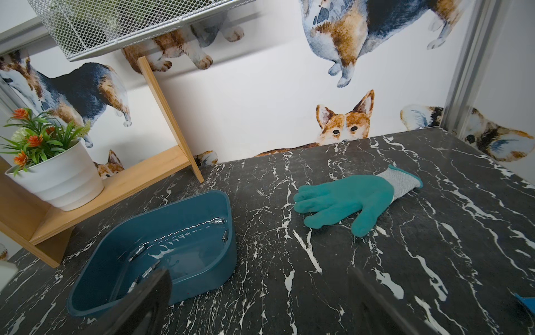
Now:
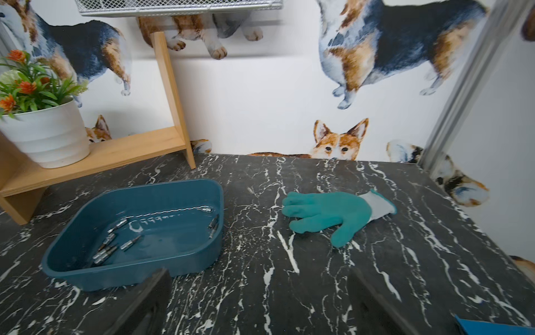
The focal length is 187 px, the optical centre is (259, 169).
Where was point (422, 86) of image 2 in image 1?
[428, 39]
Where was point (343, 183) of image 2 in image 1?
[357, 165]
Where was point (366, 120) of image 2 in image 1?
[371, 92]
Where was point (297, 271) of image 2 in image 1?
[319, 271]
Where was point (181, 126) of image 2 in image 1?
[182, 143]
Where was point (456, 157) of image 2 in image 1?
[484, 108]
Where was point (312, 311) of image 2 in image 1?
[341, 312]
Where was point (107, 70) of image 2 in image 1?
[107, 107]
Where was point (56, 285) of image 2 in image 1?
[88, 321]
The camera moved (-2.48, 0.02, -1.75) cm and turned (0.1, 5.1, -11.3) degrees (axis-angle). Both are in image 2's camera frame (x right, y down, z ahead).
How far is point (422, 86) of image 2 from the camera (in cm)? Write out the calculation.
In image 1: (428, 39)
Lens distortion: small, but non-square pixels can throw off triangulation
Estimated depth ≈ 45.9 cm
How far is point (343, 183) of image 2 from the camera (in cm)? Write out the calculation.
In image 1: (357, 165)
Lens distortion: small
With the camera's turn undone = (357, 165) rotated by (-0.1, -5.1, 11.3) degrees = (336, 182)
Parallax in x = 336 − 343 = -7 px, too small to triangulate
Estimated depth ≈ 46.3 cm
